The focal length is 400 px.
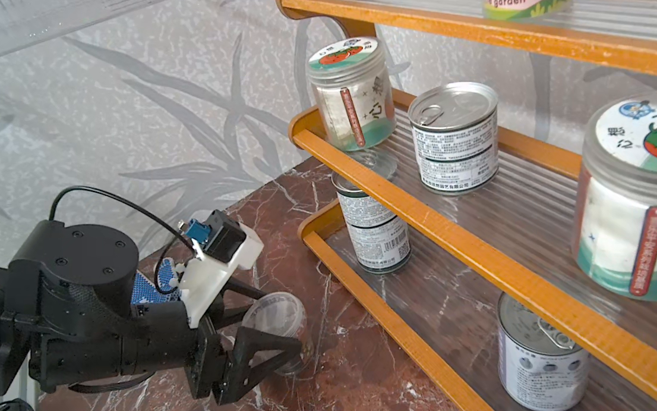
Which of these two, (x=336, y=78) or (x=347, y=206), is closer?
(x=336, y=78)

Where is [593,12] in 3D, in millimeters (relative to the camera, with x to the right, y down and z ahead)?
(147, -99, 213)

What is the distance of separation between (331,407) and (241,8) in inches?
24.16

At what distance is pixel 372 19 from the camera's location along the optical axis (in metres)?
0.320

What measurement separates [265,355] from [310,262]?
0.184 metres

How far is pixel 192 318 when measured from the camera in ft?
1.203

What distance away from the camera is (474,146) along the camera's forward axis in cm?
32.0

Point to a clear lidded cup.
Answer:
[275, 312]

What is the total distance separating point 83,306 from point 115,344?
0.054 m

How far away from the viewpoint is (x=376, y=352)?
1.423ft

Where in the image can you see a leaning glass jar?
(352, 92)

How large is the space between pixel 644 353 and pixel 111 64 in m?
0.736

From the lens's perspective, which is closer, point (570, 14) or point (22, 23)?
point (570, 14)

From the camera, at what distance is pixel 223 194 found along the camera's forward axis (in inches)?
32.34

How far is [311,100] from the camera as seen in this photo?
839 millimetres

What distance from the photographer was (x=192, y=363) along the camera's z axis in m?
0.374

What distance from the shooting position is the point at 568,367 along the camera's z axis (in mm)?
277

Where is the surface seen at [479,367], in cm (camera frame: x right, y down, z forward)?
(15.1, 15.0, 37.4)

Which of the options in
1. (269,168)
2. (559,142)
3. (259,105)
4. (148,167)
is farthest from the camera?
(269,168)
